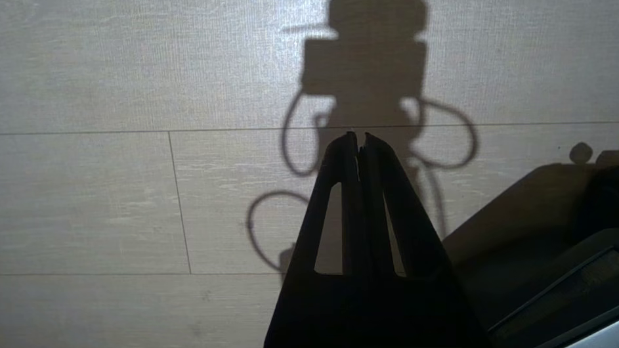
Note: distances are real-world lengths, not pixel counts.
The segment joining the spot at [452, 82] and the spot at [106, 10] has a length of 37.9 cm.
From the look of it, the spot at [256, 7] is 44.2 cm from the camera.
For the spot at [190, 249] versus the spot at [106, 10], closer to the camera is the spot at [106, 10].
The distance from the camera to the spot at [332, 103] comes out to 47.5 cm.
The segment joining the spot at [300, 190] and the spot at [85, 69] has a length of 27.6 cm.
